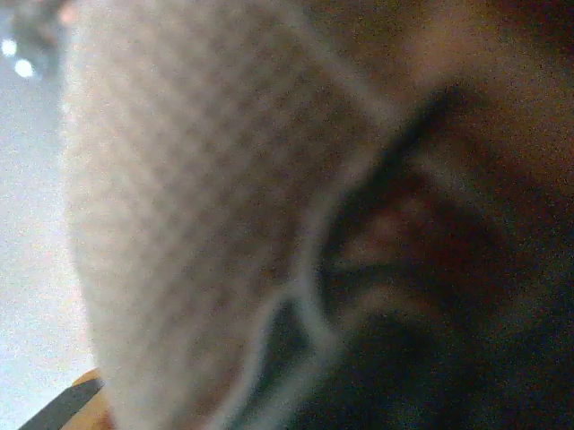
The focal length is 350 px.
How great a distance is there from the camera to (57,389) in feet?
1.93

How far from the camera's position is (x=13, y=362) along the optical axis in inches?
22.71

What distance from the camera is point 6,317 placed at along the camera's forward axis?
0.59 m
